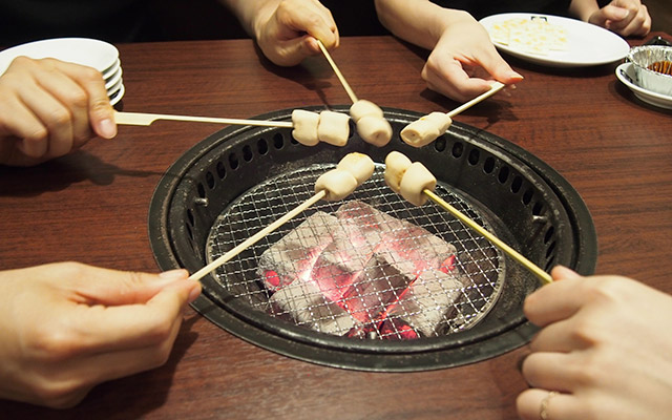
Q: Please report the distance between the lens and the white plate @ (576, 43).
A: 0.850 m
Q: Okay, and how long is the white plate @ (576, 43)?
A: 0.188 m
Q: Please report the distance between the lens and the wooden skewer @ (184, 118).
A: 0.609 m
